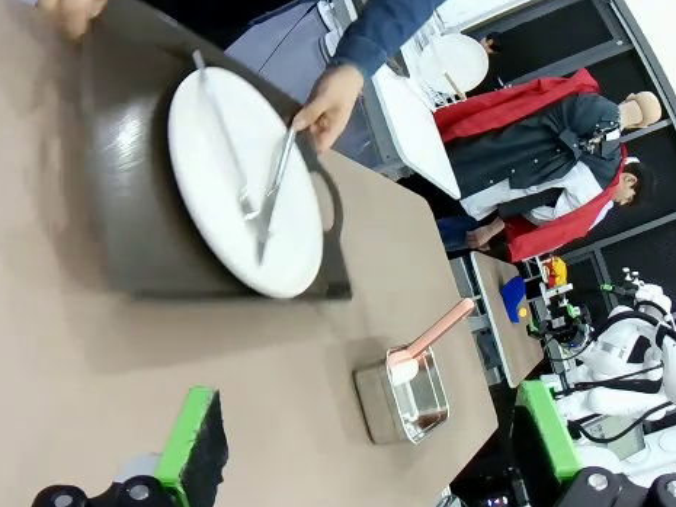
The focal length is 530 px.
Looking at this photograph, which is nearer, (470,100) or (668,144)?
(470,100)

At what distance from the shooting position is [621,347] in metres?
1.174

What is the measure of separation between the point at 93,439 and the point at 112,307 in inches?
4.08

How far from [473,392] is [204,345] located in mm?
790

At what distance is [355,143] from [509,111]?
96.9cm

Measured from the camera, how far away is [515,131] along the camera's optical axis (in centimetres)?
197.7

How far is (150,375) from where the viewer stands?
0.388 metres

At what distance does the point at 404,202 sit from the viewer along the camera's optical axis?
113.2 cm

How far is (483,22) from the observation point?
4844 mm

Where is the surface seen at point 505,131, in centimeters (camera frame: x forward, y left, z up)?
(200.2, -66.6, 48.9)

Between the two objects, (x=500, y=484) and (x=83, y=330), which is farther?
(x=500, y=484)

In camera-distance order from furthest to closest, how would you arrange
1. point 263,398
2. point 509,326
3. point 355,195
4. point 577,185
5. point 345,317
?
point 509,326, point 577,185, point 355,195, point 345,317, point 263,398

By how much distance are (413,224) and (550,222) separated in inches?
41.80

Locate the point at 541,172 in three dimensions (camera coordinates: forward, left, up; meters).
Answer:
(1.946, -0.794, 0.319)

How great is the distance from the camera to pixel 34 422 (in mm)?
287

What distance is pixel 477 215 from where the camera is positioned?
216.0 centimetres

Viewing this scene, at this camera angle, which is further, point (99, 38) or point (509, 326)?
point (509, 326)

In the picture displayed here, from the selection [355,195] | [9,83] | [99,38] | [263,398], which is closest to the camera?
[9,83]

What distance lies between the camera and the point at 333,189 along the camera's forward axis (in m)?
0.815

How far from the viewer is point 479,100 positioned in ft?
6.711

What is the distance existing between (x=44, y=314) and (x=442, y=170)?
1503 millimetres

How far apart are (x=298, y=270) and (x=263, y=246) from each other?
0.061m

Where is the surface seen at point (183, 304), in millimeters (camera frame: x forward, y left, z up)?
(451, 136, -45)
